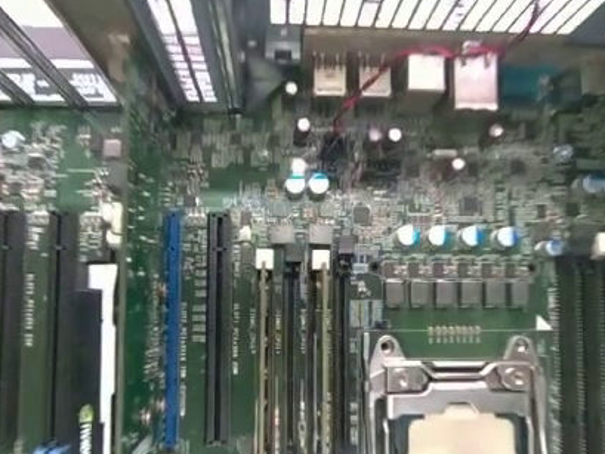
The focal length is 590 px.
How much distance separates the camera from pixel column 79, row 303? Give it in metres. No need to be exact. 0.17 m or so.
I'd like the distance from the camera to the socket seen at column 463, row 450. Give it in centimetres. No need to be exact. Close to 22 cm.
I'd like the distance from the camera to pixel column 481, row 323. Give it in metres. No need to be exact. The camera is 0.24 m from pixel column 481, row 323.
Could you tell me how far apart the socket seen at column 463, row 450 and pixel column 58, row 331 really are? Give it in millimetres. Approximately 166 mm.
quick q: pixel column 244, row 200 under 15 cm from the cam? no
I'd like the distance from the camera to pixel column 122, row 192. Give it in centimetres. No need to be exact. 17 cm or so.
